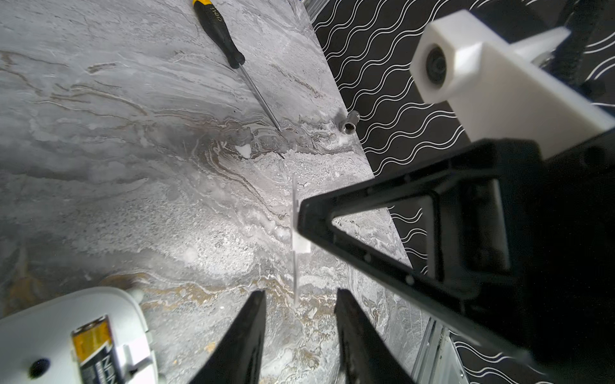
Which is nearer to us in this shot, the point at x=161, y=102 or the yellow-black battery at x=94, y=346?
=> the yellow-black battery at x=94, y=346
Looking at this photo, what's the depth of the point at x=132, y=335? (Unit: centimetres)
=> 12.8 centimetres
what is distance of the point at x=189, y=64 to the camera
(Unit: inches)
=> 9.9 inches
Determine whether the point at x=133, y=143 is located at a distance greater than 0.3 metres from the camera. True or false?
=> false
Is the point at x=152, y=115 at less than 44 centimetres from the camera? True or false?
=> true
